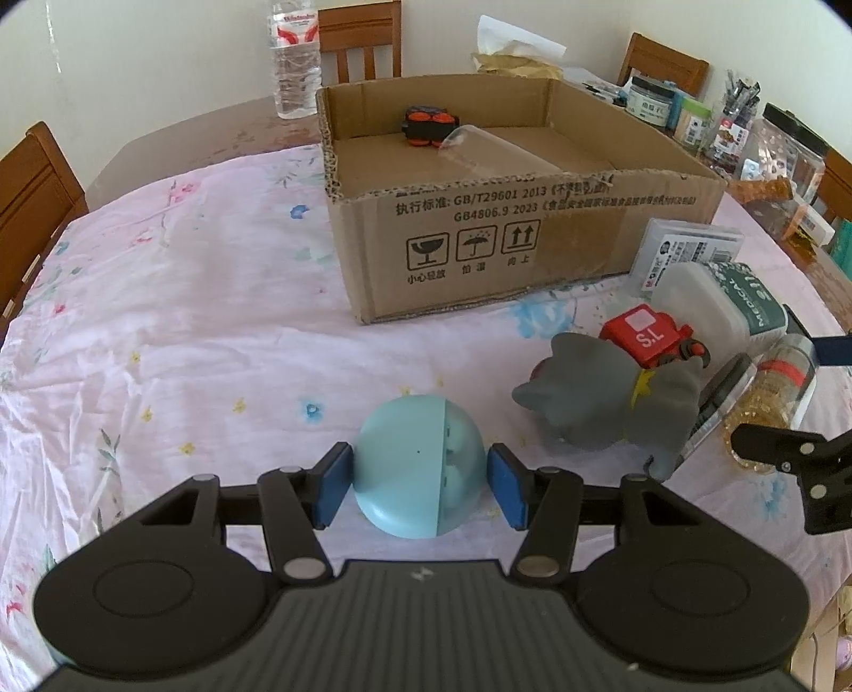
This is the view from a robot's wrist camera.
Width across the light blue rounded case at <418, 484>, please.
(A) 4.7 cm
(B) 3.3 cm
A
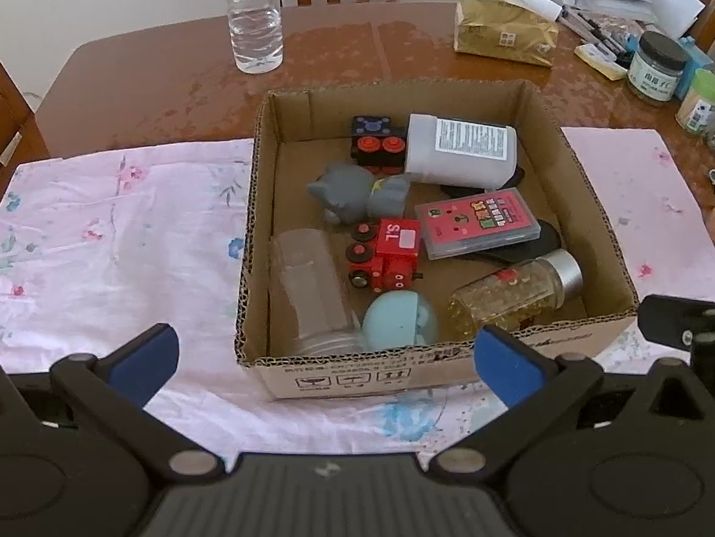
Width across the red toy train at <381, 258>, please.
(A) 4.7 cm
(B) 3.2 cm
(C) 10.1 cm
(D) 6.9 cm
A
